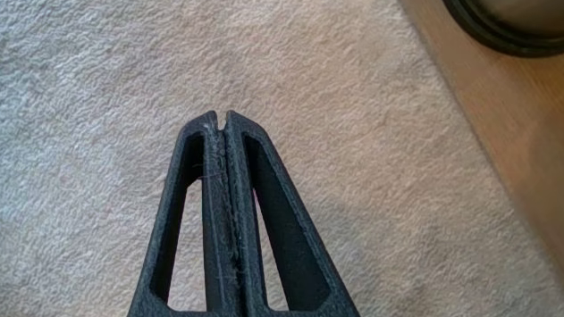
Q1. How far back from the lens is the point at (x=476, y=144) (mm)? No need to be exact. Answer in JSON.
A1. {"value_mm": 726}

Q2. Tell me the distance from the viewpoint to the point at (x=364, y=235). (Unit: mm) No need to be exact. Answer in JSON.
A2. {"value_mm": 692}

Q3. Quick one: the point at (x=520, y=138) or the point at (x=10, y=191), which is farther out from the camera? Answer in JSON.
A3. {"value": "point at (x=520, y=138)"}

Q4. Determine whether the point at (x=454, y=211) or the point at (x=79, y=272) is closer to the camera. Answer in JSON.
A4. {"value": "point at (x=79, y=272)"}

